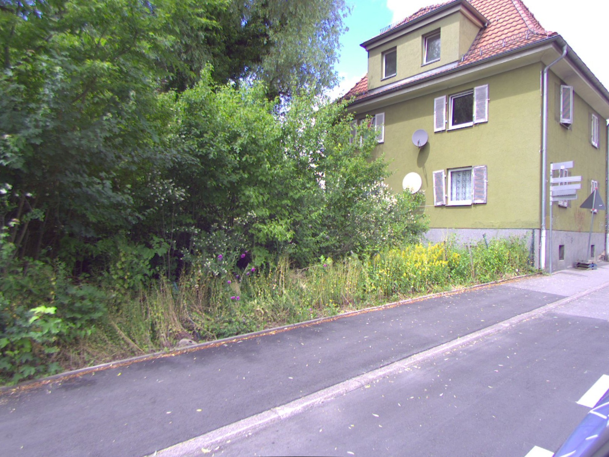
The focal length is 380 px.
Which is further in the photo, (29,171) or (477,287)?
(477,287)

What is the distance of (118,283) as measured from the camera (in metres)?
4.93

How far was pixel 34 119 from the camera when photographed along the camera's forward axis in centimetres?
386

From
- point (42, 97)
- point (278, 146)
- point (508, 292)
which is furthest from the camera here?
point (508, 292)

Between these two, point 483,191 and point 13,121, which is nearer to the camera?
point 13,121

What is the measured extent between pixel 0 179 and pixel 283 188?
13.6ft

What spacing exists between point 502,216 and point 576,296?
189 inches

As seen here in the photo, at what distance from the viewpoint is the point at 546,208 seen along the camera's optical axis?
1189cm

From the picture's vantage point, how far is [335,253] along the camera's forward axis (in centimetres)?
826

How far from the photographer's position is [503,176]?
12805mm

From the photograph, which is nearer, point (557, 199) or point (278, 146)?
point (278, 146)

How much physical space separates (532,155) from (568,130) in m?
2.79

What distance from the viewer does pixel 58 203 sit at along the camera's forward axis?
448 cm

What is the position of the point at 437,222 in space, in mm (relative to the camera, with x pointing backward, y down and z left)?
(-14597, -234, -5107)

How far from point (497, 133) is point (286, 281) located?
33.2ft

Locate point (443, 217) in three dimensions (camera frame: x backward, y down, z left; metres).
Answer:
(-14.42, -0.41, -5.25)

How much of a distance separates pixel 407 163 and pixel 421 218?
393 cm

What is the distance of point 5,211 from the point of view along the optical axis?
3.78m

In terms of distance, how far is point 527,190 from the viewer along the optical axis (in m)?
12.3

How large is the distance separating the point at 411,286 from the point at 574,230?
1021 centimetres

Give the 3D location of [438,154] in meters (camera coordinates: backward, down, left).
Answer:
(-14.61, -2.73, -5.15)

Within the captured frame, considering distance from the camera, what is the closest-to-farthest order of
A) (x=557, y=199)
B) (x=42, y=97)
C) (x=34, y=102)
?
(x=42, y=97) → (x=34, y=102) → (x=557, y=199)

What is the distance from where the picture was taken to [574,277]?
11.4 m
